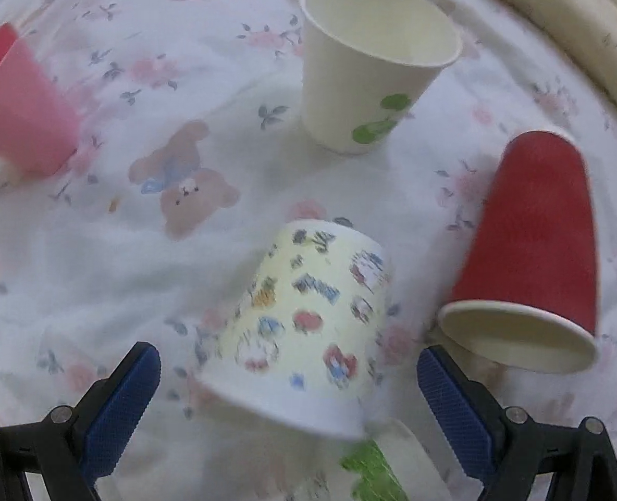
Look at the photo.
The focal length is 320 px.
**Question:** How far into the scene is pixel [443, 182], counting from the camera? In centimetres, please. Leave out the unit.
**Answer:** 18

**Question:** Camera-to-bed at [88, 257] range? In centimetres, please. Leave out the unit.
**Answer:** 15

**Question:** Estimate depth: the cartoon-print cup at [307, 335]. In centimetres, please. Leave out the unit.
**Answer:** 9

